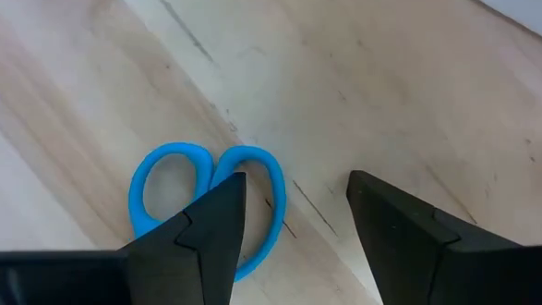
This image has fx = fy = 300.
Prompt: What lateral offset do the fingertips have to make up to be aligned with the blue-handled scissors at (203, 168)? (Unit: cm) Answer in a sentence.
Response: To be in line with the blue-handled scissors at (203, 168), the fingertips should slide 3.6 centimeters left.

